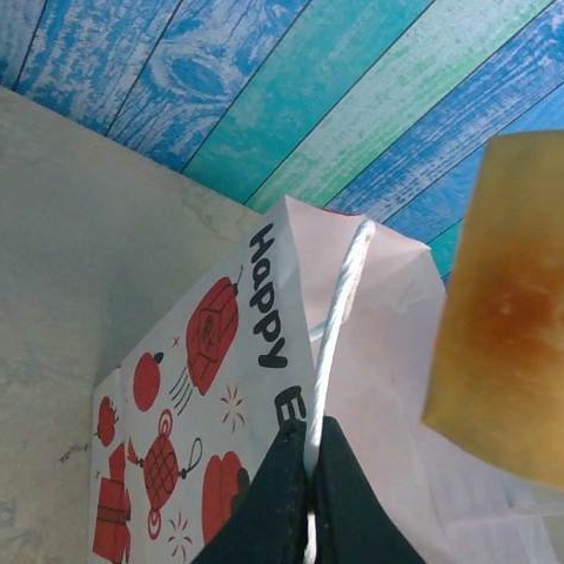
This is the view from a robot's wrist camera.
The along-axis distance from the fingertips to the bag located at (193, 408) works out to 10 centimetres.
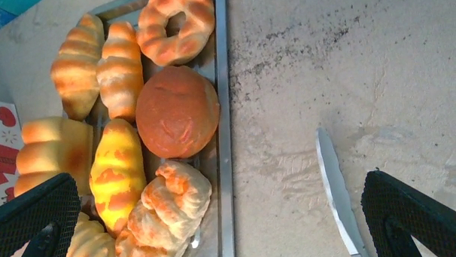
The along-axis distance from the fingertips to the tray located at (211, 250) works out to 11 centimetres.
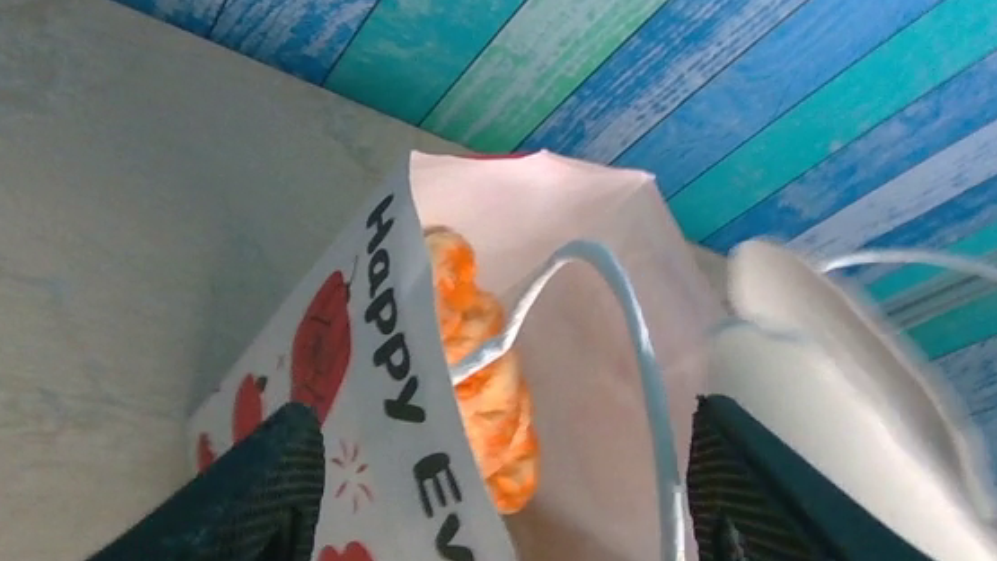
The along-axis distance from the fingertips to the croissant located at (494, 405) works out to 12 centimetres.
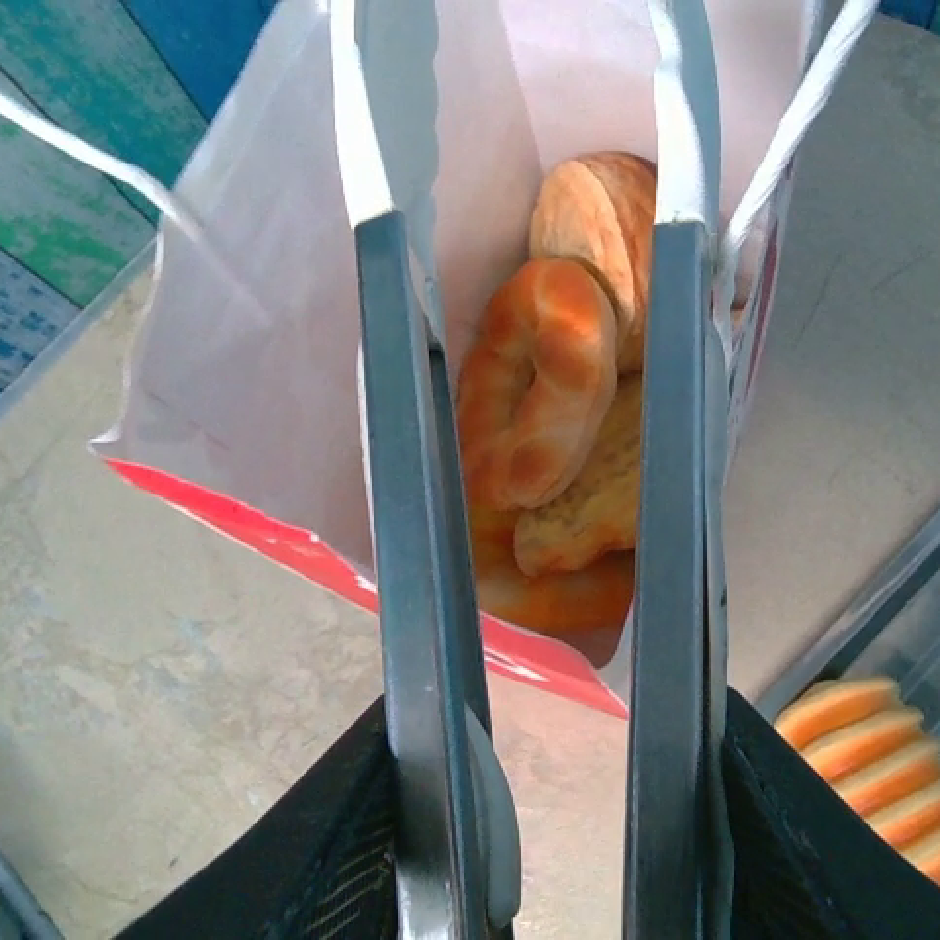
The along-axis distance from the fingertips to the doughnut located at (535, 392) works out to 21 centimetres.
